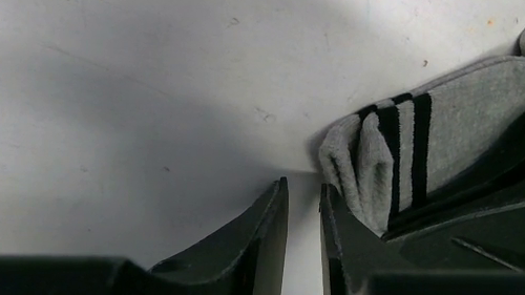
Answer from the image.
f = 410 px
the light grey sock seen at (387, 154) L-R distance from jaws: right 0.033 metres
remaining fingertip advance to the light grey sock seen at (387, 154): 0.020 metres
